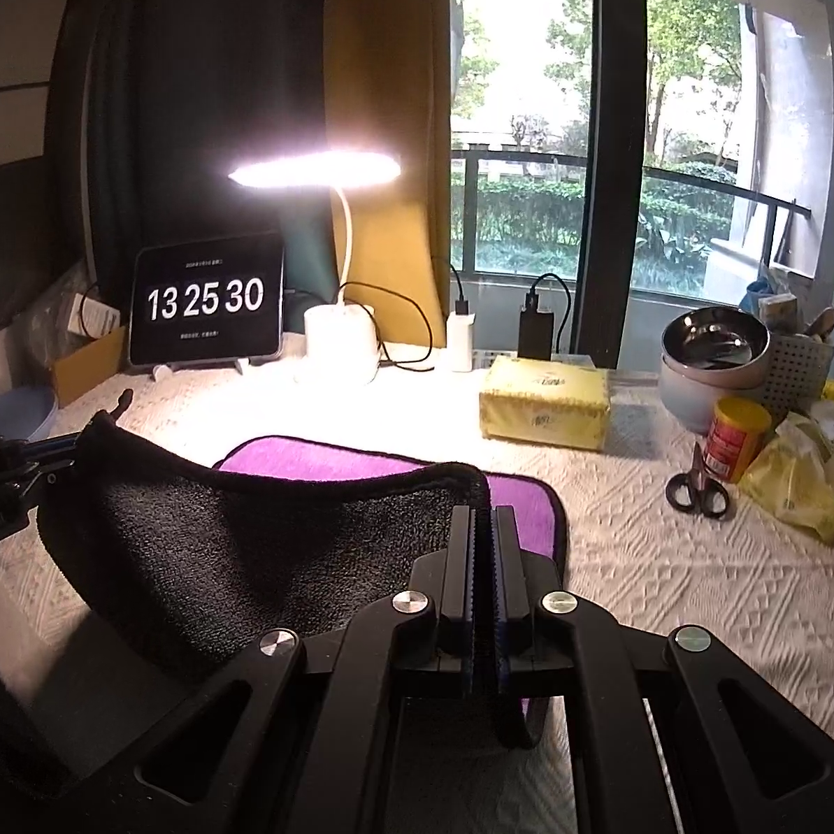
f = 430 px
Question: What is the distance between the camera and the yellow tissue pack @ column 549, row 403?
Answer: About 38.4 cm

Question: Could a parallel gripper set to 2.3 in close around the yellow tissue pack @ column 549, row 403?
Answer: No

